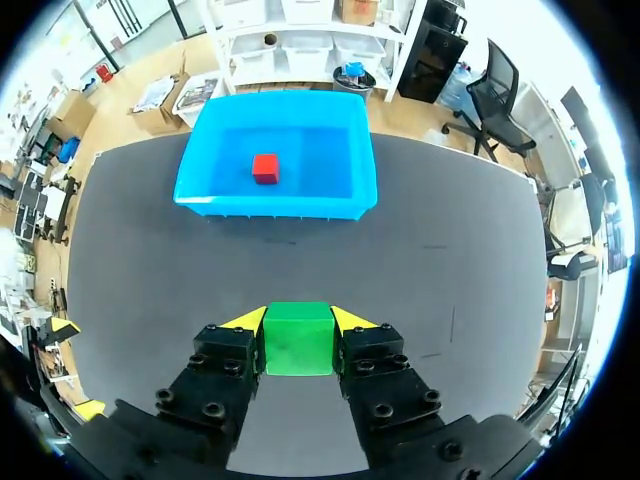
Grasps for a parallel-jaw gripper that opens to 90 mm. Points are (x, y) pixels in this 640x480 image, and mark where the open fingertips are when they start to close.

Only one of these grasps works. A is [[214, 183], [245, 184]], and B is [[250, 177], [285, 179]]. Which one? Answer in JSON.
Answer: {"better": "B", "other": "misses"}

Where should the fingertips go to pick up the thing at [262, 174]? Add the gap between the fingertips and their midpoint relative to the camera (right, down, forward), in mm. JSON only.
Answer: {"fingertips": [[249, 173], [287, 172]], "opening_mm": 52, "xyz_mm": [-53, -81, 275]}

